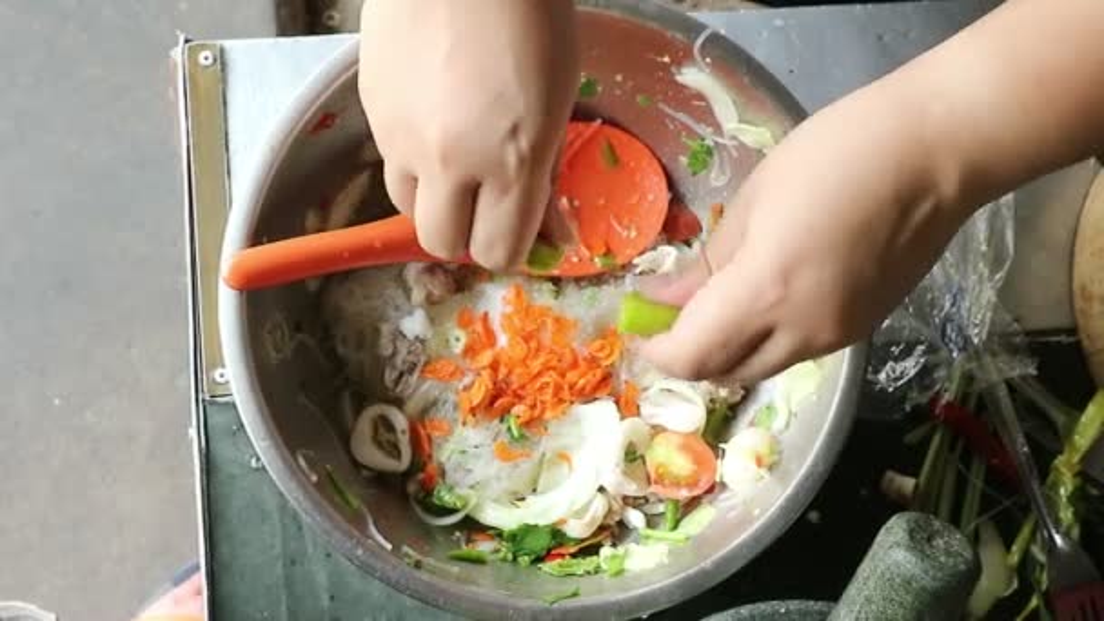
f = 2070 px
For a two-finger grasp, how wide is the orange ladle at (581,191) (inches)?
3.0 in
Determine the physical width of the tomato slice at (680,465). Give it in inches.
1.4 in
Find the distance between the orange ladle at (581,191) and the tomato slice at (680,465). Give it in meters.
0.140 m
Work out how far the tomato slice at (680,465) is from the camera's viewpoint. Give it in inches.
38.5 in
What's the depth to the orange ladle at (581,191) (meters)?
1.001 m
